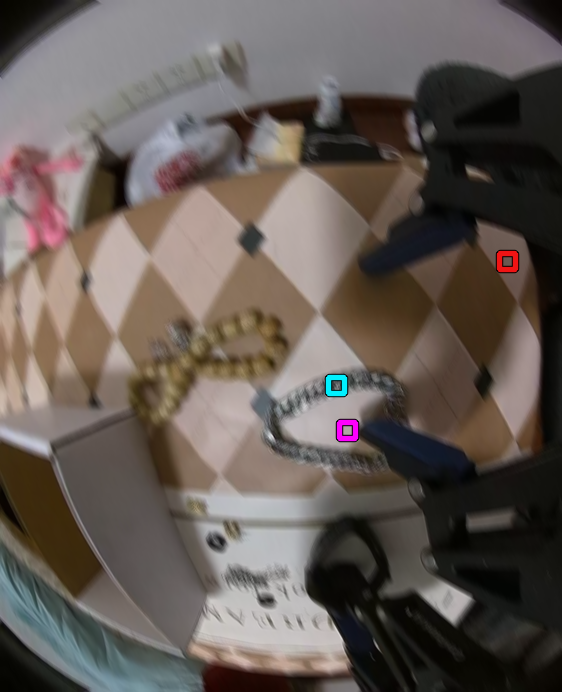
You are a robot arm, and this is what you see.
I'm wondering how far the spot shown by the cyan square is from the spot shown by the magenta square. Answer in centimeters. 2.4 cm.
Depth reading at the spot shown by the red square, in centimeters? 11.5 cm.
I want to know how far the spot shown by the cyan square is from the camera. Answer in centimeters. 12.5 cm.
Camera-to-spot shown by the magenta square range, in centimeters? 12.8 cm.
